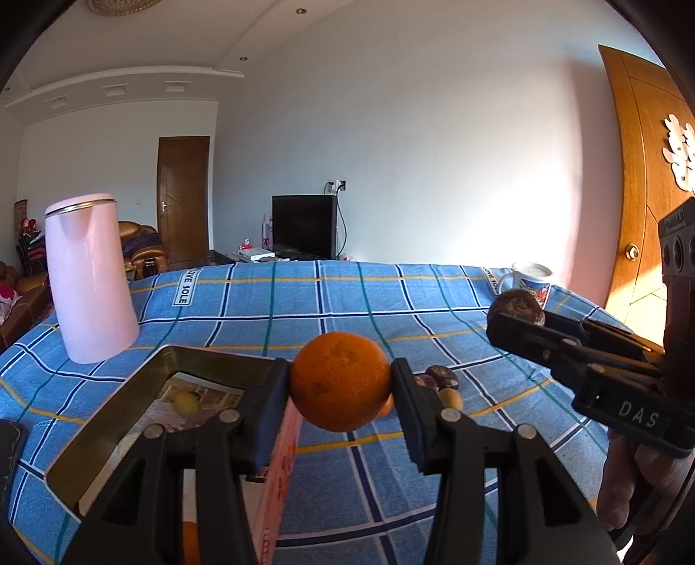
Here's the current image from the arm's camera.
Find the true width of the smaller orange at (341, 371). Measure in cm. It's about 4.2 cm across.
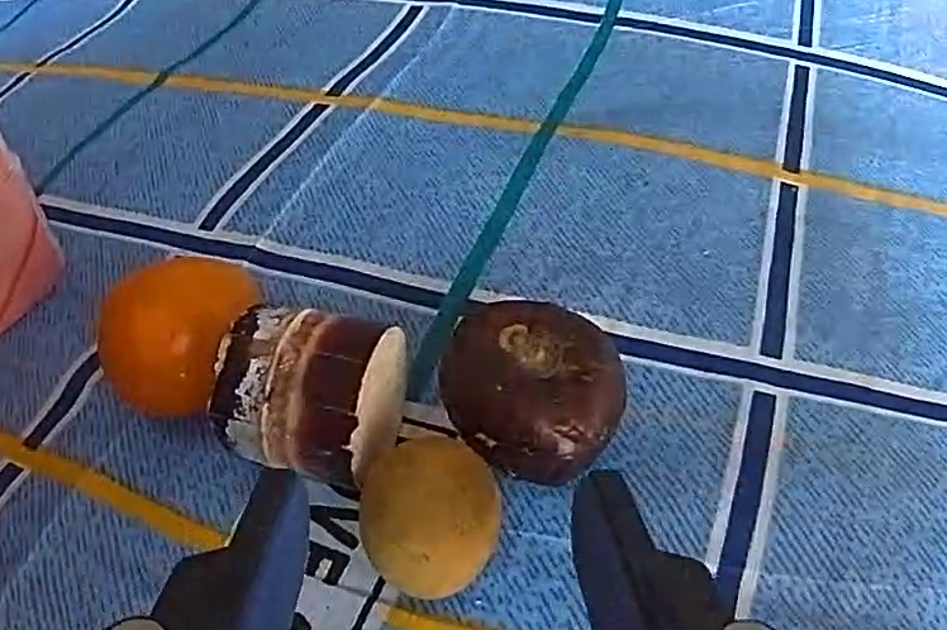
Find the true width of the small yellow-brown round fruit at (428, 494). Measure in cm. It's about 2.4 cm across.
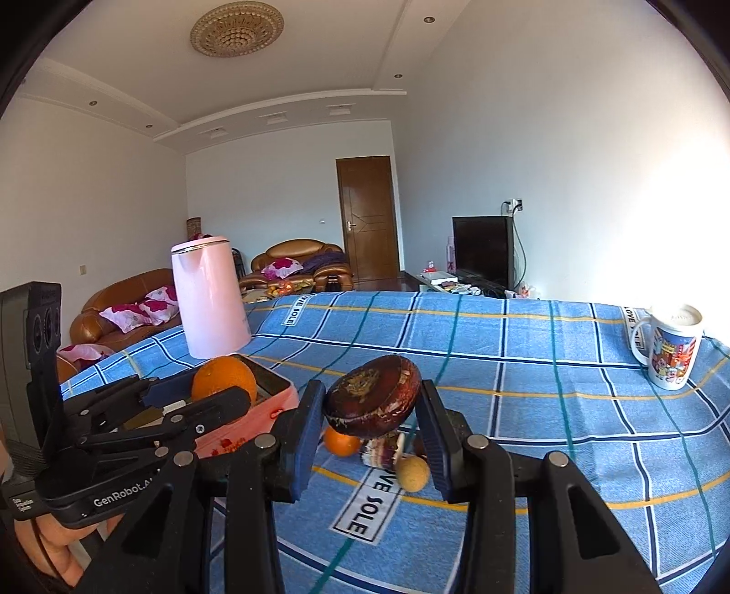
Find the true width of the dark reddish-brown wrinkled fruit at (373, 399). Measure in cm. It's about 4.0 cm across.
